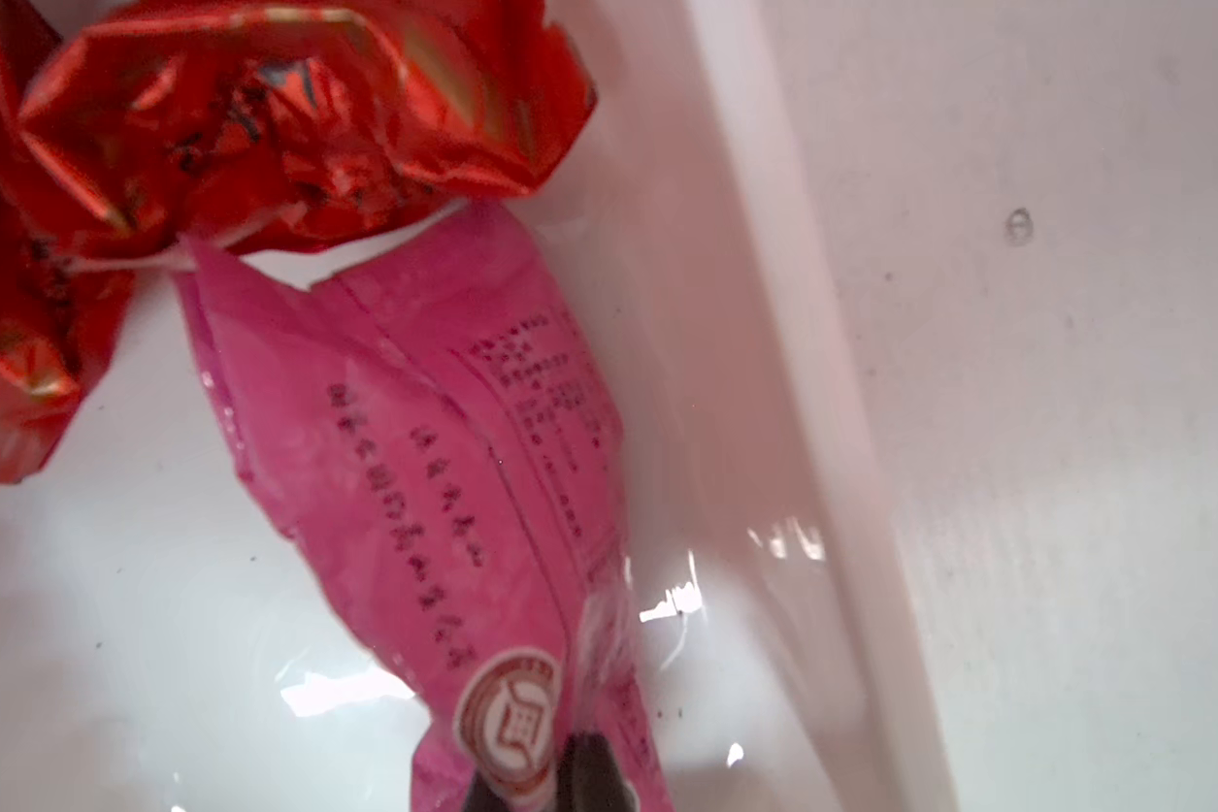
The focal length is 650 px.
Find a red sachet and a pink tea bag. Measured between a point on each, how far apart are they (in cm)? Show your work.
Red sachet: pixel (271, 110), depth ≈ 9.3 cm
Pink tea bag: pixel (451, 506), depth ≈ 8.1 cm
Offset across the image ≈ 5.8 cm
Depth offset = 9.3 - 8.1 = 1.2 cm
Straight-line distance = sqrt(offset across the image^2 + depth offset^2) = sqrt(5.8^2 + 1.2^2) = 5.9 cm
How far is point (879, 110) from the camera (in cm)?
11.6
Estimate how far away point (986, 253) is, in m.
0.120
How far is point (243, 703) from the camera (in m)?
0.146
